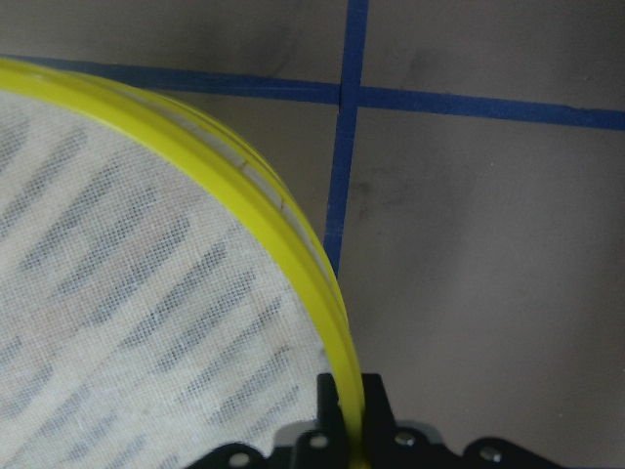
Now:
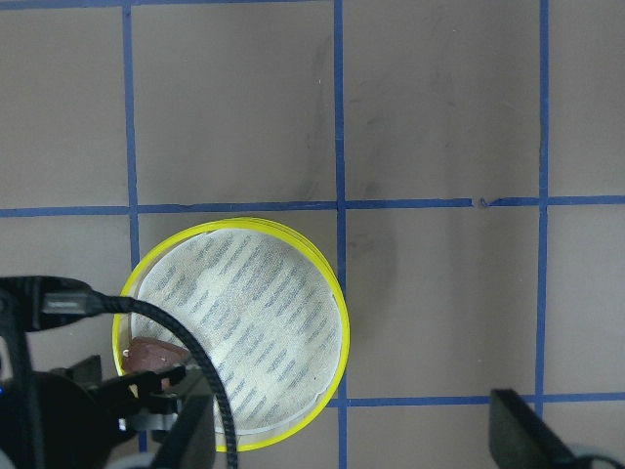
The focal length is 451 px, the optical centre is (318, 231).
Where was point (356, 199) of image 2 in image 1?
[386, 86]
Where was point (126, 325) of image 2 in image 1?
out of view
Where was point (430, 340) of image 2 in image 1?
[483, 379]
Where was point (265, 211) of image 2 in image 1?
[169, 90]
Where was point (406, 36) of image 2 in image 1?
out of view
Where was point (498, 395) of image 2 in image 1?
on the gripper
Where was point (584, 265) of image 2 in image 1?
out of view
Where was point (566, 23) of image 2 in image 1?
out of view
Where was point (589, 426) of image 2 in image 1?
out of view
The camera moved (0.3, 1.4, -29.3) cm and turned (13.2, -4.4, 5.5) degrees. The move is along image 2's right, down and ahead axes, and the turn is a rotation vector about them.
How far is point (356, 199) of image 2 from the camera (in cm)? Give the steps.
In image 1: (386, 86)
Lens distortion: small
Without the rotation = (386, 86) rotated by (-13.2, 4.4, -5.5) degrees = (409, 186)
Parallax in x = 409 − 356 = 53 px
Pixels from centre = 409 − 318 = 91 px
Depth = (focal length × move right − pixels from centre × move ahead) / parallax = (451 × 0.3 − 91 × (-29.3)) / 53 = (135.3 − (-2666.3)) / 53 = 2801.6 / 53 = 52.9 cm
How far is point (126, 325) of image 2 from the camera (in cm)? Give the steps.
In image 1: out of view, so can't triangulate
Depth ≈ 43.2 cm
